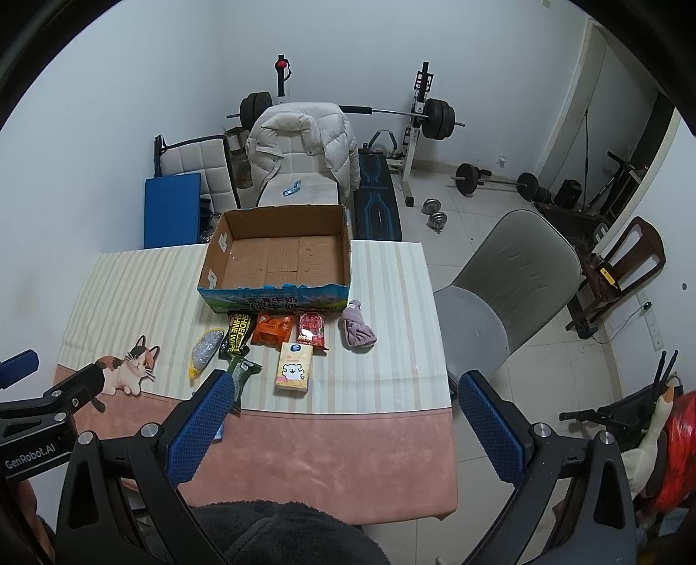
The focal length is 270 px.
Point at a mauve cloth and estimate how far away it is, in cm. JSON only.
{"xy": [356, 332], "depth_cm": 54.3}
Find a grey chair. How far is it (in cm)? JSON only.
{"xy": [513, 277], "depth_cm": 82.1}
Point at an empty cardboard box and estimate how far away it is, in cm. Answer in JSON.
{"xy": [209, 265], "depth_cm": 56.0}
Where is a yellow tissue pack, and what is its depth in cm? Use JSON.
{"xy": [295, 367], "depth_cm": 49.2}
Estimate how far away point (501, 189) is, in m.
2.198
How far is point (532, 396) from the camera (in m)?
1.155
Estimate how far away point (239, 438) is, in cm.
44.2
